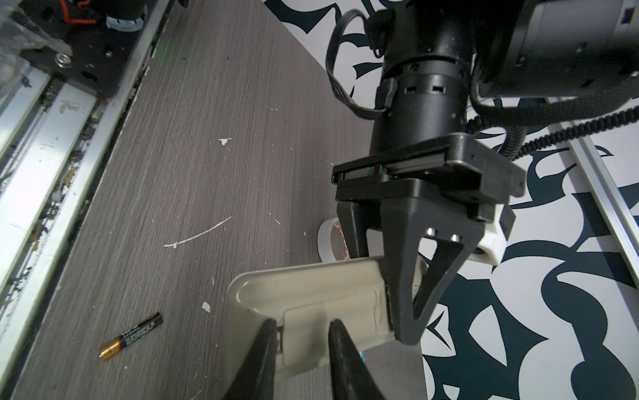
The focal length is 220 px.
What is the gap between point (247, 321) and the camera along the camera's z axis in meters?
0.095

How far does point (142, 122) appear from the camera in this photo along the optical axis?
0.777 ft

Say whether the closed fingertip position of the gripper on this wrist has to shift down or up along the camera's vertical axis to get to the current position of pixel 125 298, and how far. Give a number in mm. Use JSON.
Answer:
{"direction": "down", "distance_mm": 27}

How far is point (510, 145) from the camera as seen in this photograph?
6.08 inches

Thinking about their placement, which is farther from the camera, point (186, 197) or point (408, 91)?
point (186, 197)

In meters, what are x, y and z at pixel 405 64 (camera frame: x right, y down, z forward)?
(0.062, -0.080, 0.139)

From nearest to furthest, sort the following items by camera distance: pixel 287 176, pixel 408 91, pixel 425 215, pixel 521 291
1. pixel 425 215
2. pixel 408 91
3. pixel 287 176
4. pixel 521 291

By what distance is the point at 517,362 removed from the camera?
49.3cm

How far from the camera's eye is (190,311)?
226mm

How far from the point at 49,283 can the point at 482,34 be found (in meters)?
0.341

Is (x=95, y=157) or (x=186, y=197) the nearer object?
(x=95, y=157)

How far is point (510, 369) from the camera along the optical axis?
497 mm

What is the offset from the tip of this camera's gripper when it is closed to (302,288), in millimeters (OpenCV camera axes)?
(0, -13, 12)

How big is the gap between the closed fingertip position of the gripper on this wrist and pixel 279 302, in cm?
1.5

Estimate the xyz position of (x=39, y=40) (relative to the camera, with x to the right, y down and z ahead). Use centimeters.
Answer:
(-21.6, -12.5, 18.3)

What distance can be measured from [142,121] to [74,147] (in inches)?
2.52

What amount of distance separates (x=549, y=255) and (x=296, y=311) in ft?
2.264

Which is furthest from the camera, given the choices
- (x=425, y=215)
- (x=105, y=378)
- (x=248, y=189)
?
(x=248, y=189)

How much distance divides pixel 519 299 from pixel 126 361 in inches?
28.83

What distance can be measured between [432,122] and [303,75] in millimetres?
424

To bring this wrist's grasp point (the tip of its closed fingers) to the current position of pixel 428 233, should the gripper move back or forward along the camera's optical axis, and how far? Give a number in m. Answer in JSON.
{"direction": "forward", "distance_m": 0.022}

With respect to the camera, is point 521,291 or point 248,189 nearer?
point 248,189

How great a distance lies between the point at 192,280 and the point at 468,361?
669mm

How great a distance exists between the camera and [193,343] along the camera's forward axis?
221mm

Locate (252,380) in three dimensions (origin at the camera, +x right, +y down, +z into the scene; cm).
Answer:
(-1.5, 4.6, 6.2)

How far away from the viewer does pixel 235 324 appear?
0.096 meters

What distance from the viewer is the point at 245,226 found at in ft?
0.963
